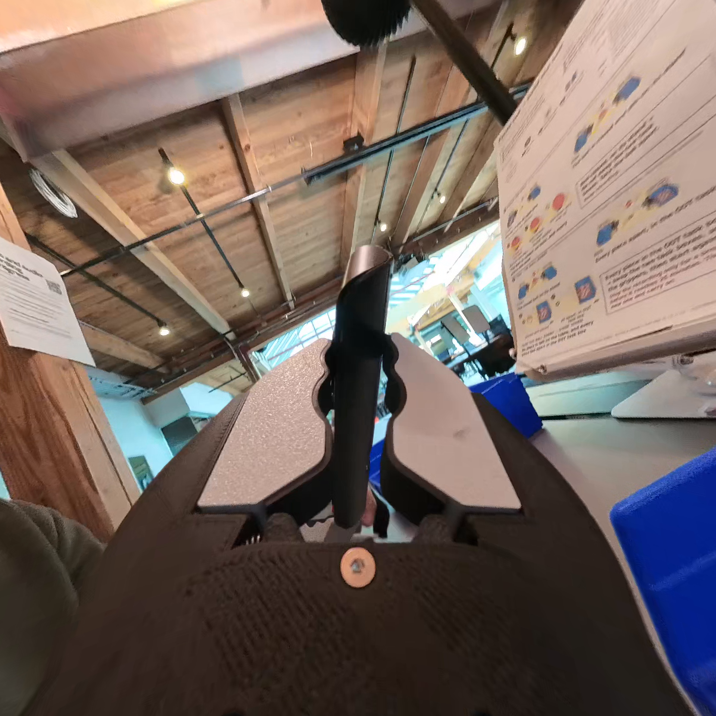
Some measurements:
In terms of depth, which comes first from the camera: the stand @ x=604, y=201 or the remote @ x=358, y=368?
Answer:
remote
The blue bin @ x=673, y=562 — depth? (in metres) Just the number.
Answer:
0.106
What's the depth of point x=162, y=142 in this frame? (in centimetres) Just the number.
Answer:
238.5
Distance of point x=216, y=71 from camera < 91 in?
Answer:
yes
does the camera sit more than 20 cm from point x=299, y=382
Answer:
no
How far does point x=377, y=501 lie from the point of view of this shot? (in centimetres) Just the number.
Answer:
33.9
